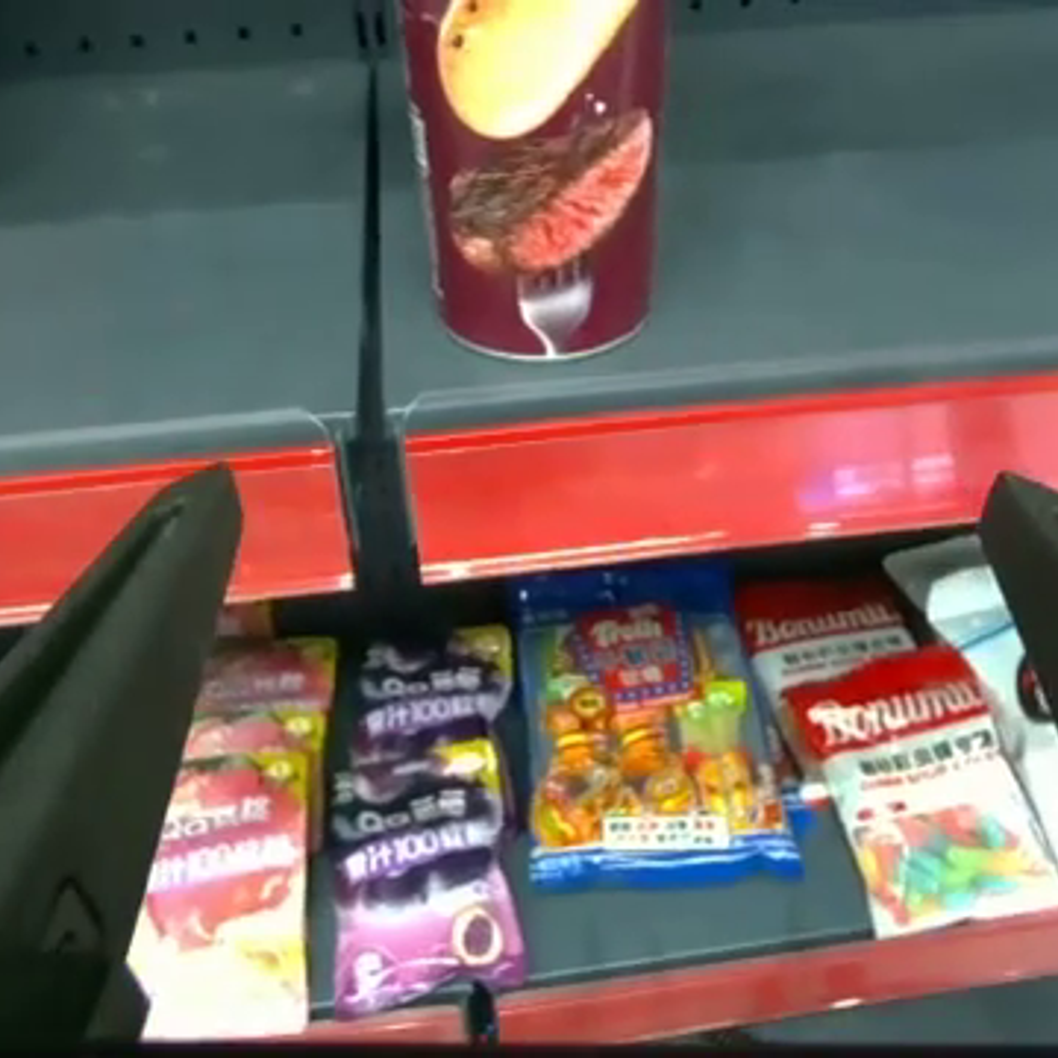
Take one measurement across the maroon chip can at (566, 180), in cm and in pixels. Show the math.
Real span ≈ 5.9 cm
Edges: (424, 180), (656, 180)
Span in the image = 656 - 424 = 232 px
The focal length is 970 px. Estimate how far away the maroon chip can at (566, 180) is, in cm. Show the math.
Depth = focal length · real span / span in the image = 970 · 5.9 / 232 = 24.7 cm
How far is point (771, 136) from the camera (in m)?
0.37
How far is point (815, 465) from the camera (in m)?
0.26
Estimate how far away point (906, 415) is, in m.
0.26
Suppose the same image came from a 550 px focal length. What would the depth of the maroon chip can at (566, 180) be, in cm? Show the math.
Depth = focal length · real span / span in the image = 550 · 5.9 / 232 = 14.0 cm
